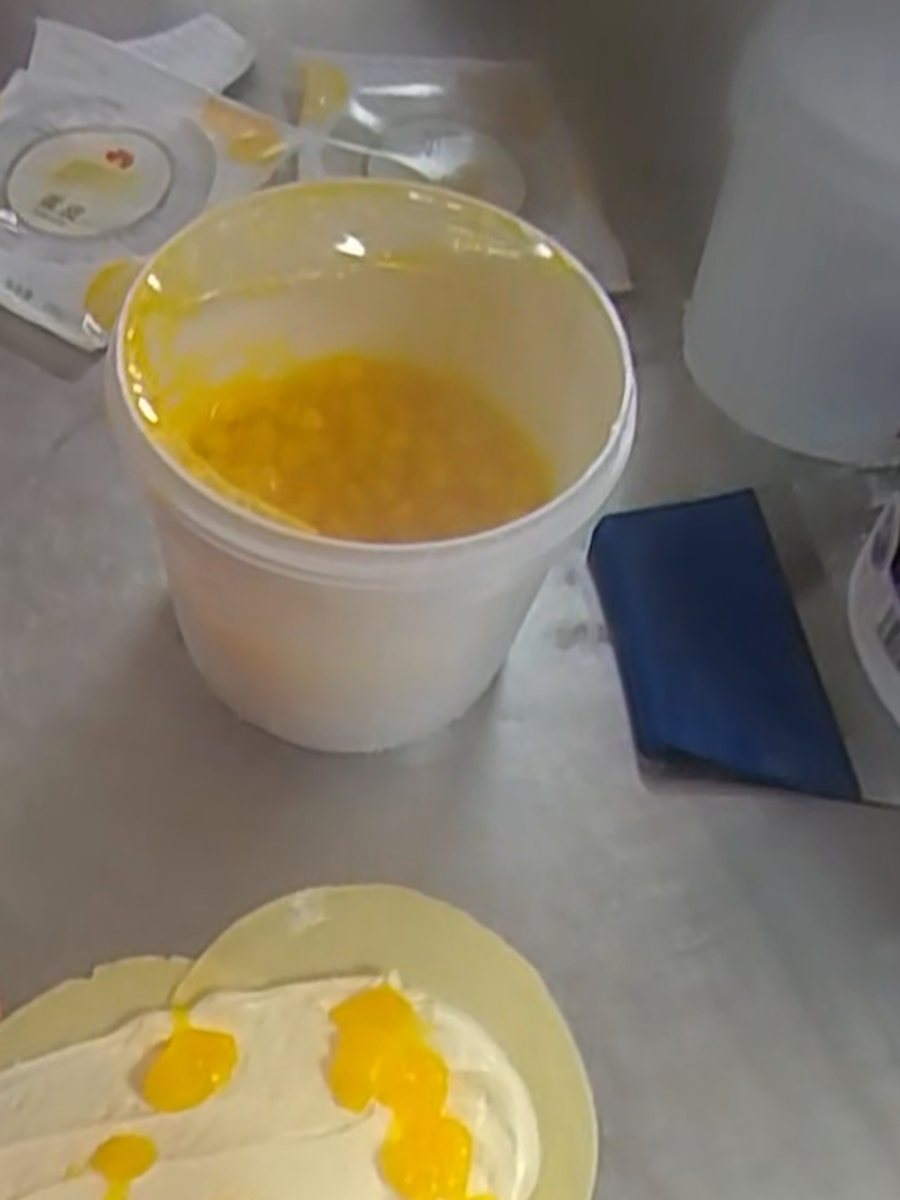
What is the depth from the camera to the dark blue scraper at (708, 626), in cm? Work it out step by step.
Opposite edges: (606, 516), (860, 798)
Physical span across the line of sight: about 18.7 cm
Apparent span = sqrt((860 - 606)^2 + (798 - 516)^2) = 380 px
Focal length: about 1190 px
Distance from the camera = focal length * physical span / apparent span = 1190 * 18.7 / 380 = 58.6 cm
